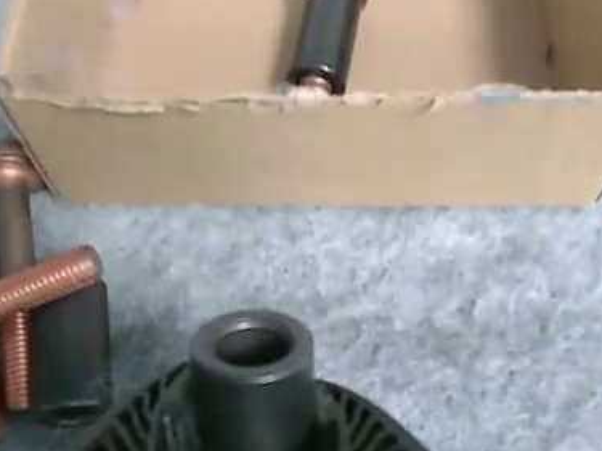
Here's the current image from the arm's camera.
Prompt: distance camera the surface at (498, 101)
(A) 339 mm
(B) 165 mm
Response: B

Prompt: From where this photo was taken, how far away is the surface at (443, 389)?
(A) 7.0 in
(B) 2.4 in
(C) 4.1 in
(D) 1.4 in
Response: A

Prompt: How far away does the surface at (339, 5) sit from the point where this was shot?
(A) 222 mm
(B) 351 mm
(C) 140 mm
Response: A

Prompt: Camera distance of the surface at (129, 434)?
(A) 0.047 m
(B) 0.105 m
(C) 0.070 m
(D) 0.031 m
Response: B

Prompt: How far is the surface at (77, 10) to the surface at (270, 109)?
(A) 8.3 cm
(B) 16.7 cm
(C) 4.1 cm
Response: A

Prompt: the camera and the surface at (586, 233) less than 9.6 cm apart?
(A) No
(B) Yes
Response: A

